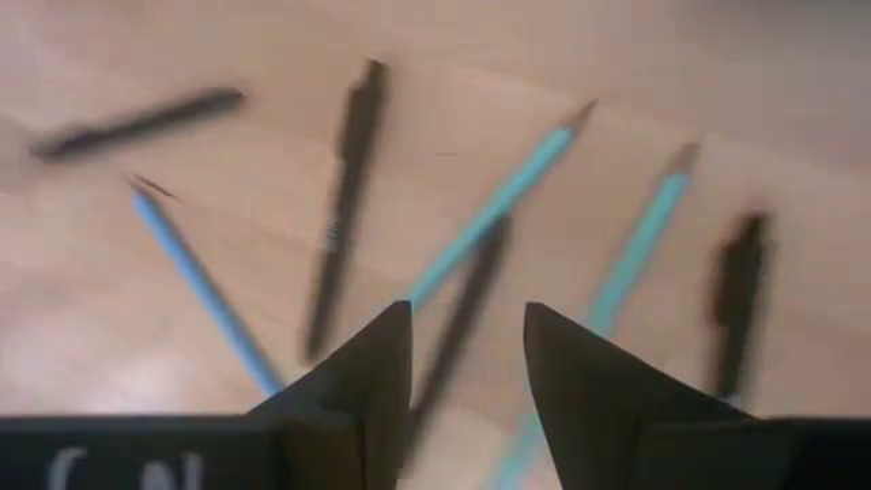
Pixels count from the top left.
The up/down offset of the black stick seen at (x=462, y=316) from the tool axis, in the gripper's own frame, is 4.0 centimeters down.
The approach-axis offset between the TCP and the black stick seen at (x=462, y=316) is 7.0 centimeters.
